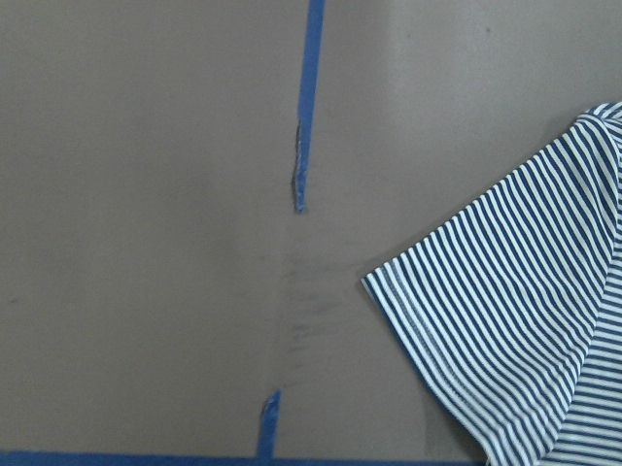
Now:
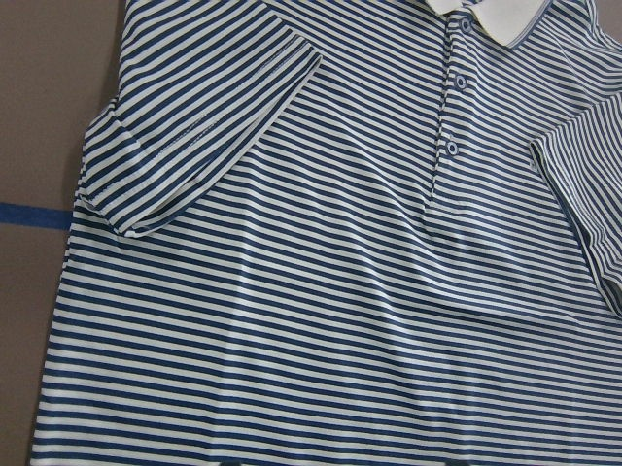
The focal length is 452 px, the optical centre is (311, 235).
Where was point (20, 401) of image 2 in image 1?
out of view
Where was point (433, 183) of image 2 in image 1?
out of view
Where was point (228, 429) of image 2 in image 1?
out of view
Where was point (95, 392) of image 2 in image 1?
out of view
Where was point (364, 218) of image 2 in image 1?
out of view
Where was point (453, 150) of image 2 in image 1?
out of view
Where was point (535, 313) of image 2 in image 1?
out of view
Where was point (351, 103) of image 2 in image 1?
out of view
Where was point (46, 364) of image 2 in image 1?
out of view
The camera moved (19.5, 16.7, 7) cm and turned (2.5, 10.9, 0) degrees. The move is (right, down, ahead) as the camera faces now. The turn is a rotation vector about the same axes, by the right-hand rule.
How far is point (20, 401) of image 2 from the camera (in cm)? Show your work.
In image 1: out of view, so can't triangulate
Depth ≈ 21.3 cm
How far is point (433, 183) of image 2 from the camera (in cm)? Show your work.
In image 1: out of view, so can't triangulate
Depth ≈ 31.6 cm
